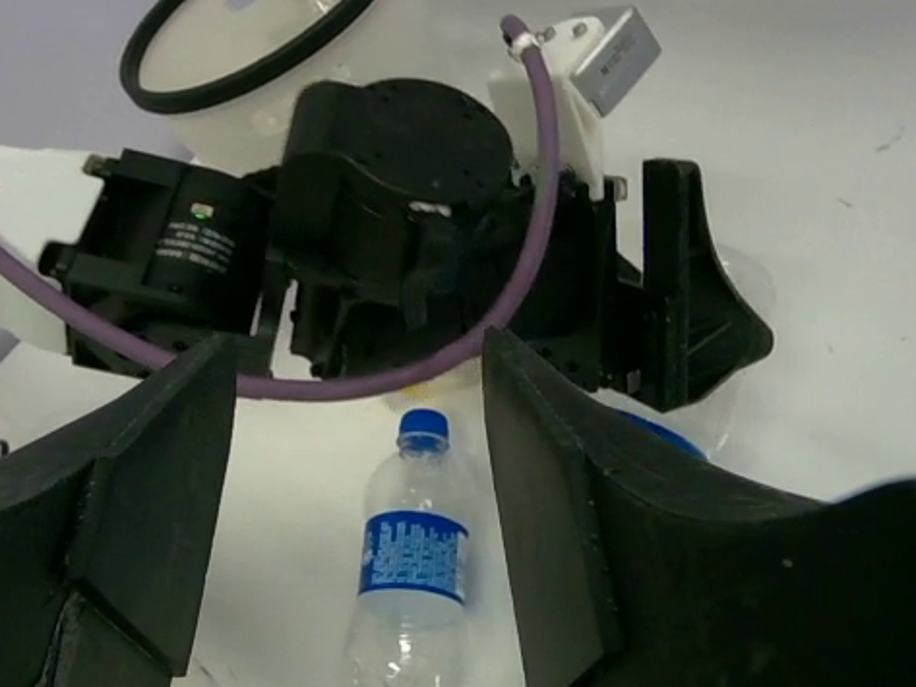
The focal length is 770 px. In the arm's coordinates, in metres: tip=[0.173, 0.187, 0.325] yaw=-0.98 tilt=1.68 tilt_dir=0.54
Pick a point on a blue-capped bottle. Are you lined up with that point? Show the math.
Blue-capped bottle: at (409, 622)
Spot straight below the gripper: below the picture
Error right in the picture: about -0.100 m
Error up in the picture: about 0.050 m
Picture right, in the arm's axes = (cos(yaw), sin(yaw)) = (cos(-0.98), sin(-0.98)) = (0.557, -0.830)
Picture up, in the arm's axes = (-sin(yaw), cos(yaw)) = (0.830, 0.557)
Move = error right * picture right + error up * picture up = -0.100 * (0.557, -0.830) + 0.050 * (0.830, 0.557) = (-0.014, 0.111) m
Goal = tip + move = (0.173, 0.187) + (-0.014, 0.111) = (0.159, 0.298) m
Length of the move = sqrt((-0.014)^2 + 0.111^2) = 0.112 m
Lined up (within 0.02 m)? 0.112 >= 0.02, so no
